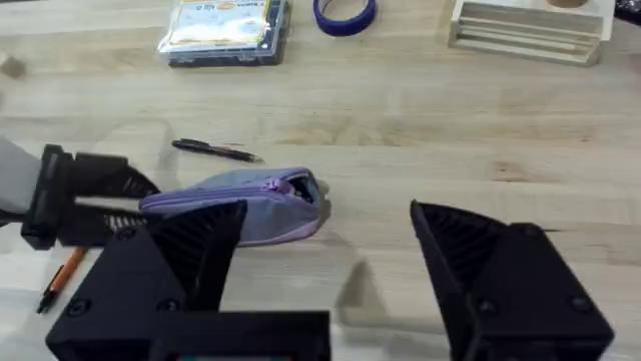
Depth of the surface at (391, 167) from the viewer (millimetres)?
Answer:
476 mm.
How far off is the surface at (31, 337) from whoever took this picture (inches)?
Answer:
19.1 in.
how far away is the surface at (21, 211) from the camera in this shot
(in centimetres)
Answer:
35.8 cm.
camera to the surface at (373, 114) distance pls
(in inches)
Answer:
20.0 in.
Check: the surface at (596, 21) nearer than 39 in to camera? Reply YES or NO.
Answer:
YES.
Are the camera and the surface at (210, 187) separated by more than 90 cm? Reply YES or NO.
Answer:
NO.
